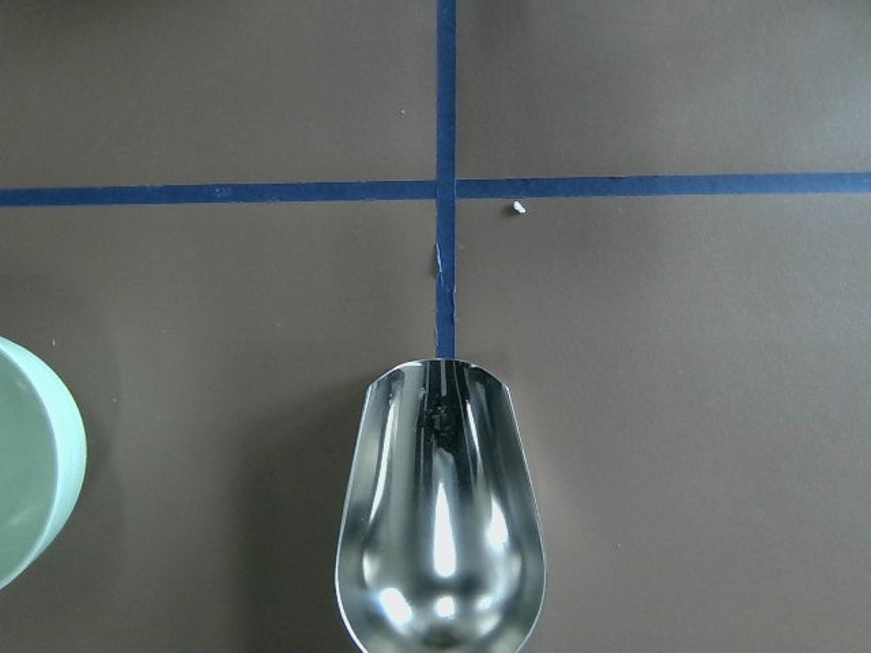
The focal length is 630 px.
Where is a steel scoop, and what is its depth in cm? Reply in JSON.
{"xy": [440, 561], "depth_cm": 30.0}
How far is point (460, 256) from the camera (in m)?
0.33
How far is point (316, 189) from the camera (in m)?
0.34
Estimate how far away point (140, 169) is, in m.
0.34
